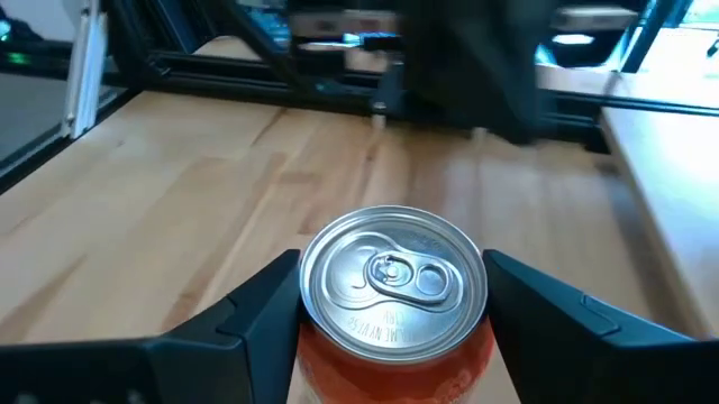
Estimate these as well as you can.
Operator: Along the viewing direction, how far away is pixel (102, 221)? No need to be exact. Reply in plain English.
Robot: Looks like 12 in.
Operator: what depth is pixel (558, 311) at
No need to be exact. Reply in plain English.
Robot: About 3 in.
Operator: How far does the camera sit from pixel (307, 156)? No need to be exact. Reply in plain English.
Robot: Roughly 14 in.
